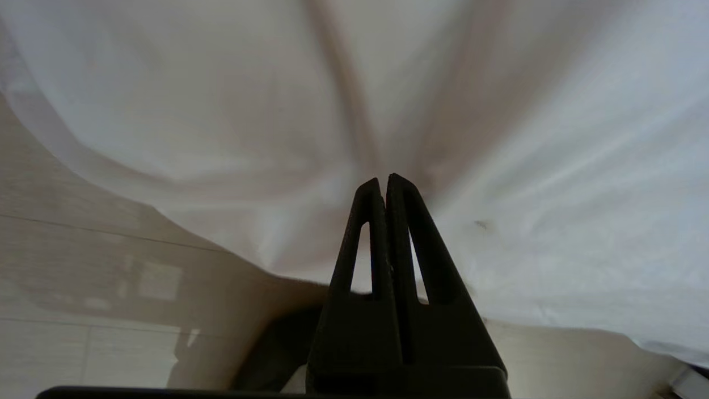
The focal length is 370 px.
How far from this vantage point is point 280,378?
57.0cm

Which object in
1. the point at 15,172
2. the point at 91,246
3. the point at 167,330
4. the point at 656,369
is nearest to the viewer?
the point at 15,172

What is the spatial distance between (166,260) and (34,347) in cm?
28.1

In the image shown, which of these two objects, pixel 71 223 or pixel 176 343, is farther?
pixel 176 343

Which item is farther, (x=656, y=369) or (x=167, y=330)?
(x=656, y=369)

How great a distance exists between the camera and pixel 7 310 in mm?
622

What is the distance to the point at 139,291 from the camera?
26.70 inches

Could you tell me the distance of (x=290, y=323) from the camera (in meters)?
0.71

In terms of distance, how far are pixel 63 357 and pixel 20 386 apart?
0.09m

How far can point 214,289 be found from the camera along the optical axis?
28.22 inches

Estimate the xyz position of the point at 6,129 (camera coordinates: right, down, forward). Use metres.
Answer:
(-0.512, -0.102, 0.539)

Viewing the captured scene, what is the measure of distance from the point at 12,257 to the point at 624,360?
1.63m

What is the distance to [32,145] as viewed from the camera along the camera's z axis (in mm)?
553

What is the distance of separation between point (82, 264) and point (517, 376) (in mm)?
1123

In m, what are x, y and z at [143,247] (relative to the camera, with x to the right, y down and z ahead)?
(-0.377, 0.085, 0.653)

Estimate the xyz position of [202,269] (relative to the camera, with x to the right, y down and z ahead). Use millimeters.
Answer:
(-288, 132, 696)

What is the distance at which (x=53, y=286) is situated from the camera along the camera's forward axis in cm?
63.1

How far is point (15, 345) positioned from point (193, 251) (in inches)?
13.69

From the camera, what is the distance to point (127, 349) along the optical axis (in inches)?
27.96

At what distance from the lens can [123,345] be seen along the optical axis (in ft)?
2.31

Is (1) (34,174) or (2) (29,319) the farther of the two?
(2) (29,319)

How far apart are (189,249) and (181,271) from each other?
47mm

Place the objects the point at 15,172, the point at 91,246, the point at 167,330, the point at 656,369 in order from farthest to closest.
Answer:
1. the point at 656,369
2. the point at 167,330
3. the point at 91,246
4. the point at 15,172
